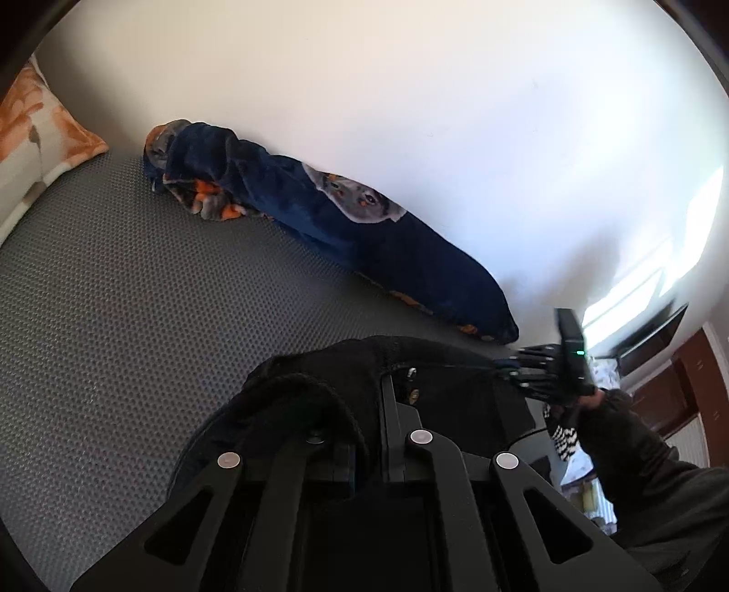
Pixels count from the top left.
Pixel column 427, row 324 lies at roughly 46.2 cm from the camera.
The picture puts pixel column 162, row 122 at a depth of 21.0 cm.
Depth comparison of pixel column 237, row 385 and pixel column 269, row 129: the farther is pixel column 269, row 129.
